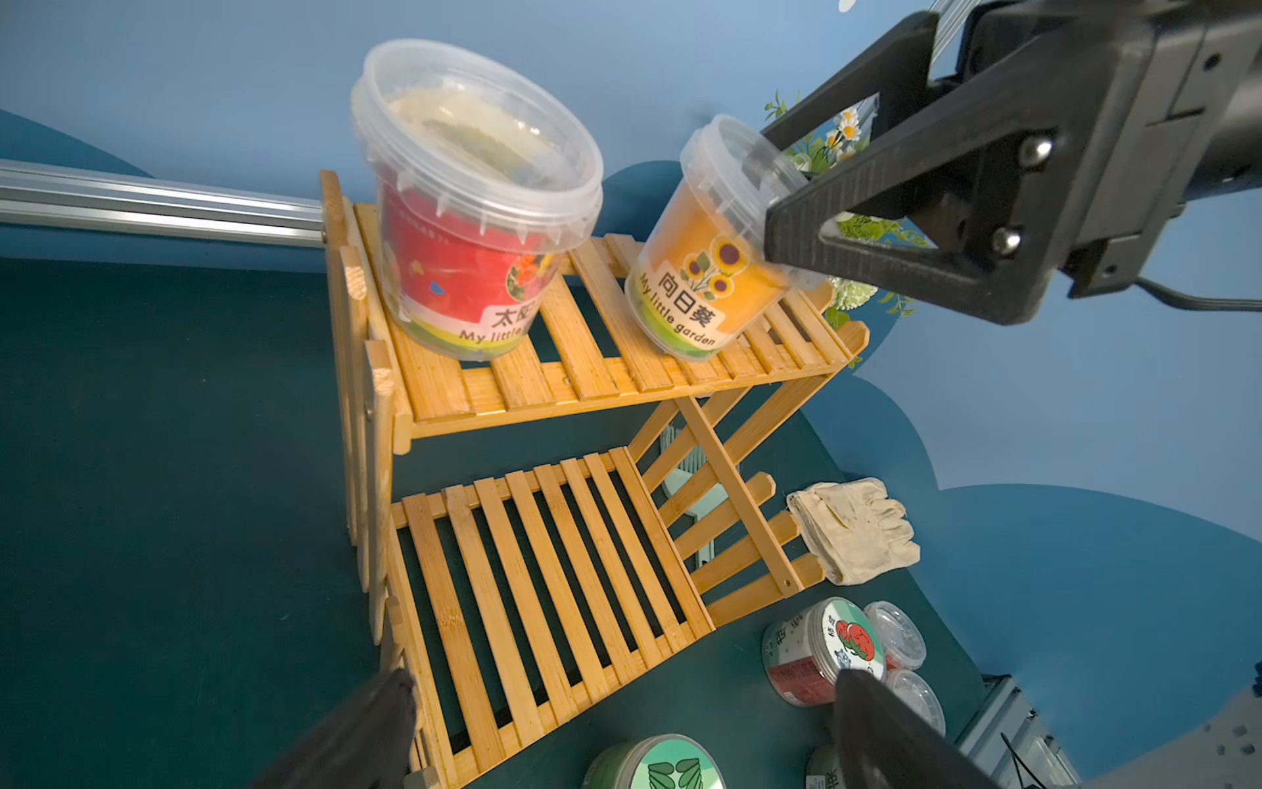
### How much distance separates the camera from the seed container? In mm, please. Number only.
157

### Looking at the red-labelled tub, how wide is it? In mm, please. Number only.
66

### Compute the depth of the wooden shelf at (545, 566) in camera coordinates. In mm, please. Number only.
397

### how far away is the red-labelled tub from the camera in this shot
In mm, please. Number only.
112

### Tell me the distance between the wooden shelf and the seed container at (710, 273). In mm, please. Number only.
309

